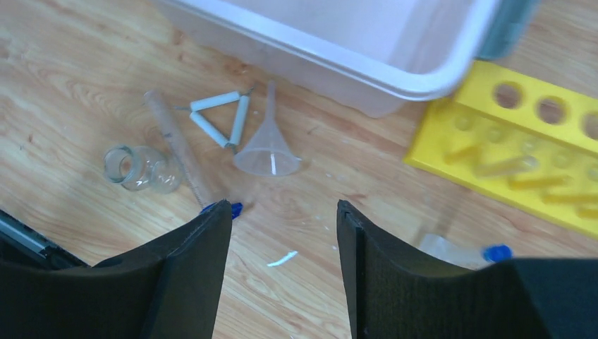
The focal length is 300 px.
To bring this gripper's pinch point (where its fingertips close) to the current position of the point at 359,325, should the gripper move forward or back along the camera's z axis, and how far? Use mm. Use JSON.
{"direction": "back", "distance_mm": 56}

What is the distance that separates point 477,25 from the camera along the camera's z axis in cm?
18.0

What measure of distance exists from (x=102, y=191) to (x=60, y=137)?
0.289ft

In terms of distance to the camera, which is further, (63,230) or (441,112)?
(63,230)

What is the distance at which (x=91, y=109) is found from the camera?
0.361 m

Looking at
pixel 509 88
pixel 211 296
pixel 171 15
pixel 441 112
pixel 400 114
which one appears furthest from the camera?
pixel 400 114

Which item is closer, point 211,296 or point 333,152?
point 211,296

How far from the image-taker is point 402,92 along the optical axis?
7.24 inches

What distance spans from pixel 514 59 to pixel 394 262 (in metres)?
0.349

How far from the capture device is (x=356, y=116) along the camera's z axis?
0.328 meters

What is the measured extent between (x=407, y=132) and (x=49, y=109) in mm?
423

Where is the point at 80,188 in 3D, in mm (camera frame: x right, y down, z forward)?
(-251, 25, 349)

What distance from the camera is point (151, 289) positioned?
67 millimetres

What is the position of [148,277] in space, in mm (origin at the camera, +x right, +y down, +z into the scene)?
(-32, 24, 65)

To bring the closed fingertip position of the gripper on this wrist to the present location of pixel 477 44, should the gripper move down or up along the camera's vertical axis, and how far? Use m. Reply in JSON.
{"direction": "up", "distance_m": 0.094}

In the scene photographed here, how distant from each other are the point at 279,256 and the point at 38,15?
1.411 feet

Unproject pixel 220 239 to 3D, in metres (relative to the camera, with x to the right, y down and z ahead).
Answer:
(-0.031, 0.029, 0.125)

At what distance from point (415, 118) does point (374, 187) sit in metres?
0.086

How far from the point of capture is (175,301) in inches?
3.14

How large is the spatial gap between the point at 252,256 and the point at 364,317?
24.6 cm

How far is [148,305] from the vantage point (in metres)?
0.065

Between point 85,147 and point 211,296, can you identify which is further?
point 85,147

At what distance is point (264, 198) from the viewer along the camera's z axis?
1.071 feet

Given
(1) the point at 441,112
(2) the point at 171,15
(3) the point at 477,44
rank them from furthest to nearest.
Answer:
(1) the point at 441,112 → (2) the point at 171,15 → (3) the point at 477,44

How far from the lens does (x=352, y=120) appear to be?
32.7cm

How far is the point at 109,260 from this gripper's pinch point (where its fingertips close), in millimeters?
82

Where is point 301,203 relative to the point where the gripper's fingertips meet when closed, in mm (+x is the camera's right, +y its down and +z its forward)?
(11, 18, 173)
